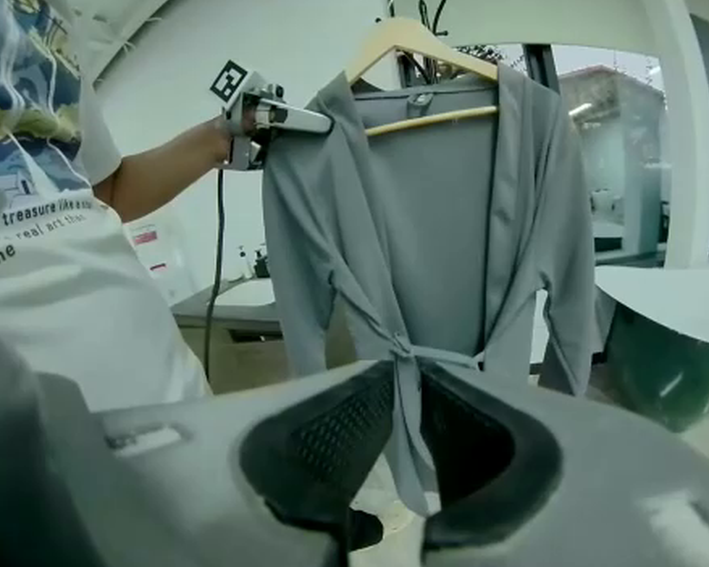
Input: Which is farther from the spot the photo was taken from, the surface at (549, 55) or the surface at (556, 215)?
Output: surface at (549, 55)
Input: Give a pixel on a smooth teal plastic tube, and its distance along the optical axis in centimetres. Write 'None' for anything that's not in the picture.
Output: None
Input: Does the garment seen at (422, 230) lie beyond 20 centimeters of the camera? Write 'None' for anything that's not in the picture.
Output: Yes
